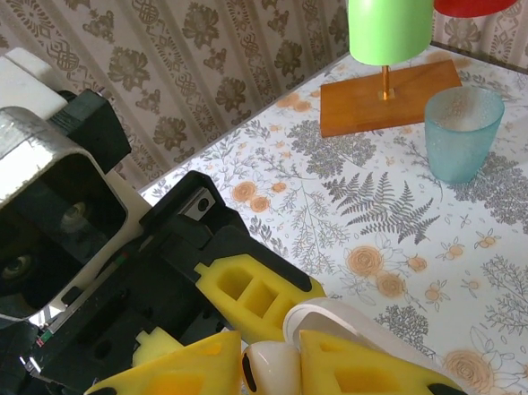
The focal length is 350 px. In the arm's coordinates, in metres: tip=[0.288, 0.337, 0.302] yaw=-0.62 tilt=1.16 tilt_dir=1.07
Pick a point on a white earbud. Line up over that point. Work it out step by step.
White earbud: at (272, 388)
Going straight down, the gripper lands at: (270, 347)
Gap right in the picture ≈ 0.002 m
Gap up in the picture ≈ -0.011 m
Picture right, in the arm's axes = (cos(yaw), sin(yaw)) = (cos(-0.62), sin(-0.62)) = (0.814, -0.581)
Picture up, in the arm's axes = (-sin(yaw), cos(yaw)) = (0.581, 0.814)
Move = gap right · picture right + gap up · picture up = 0.002 · (0.814, -0.581) + (-0.011) · (0.581, 0.814) = (-0.005, -0.010) m
Target = tip + move = (0.288, 0.337) + (-0.005, -0.010) = (0.283, 0.327) m
Length of the move = √((-0.005)² + (-0.010)²) = 0.011 m
Lined up to begin with (within 0.02 m)? 0.011 < 0.02, so yes
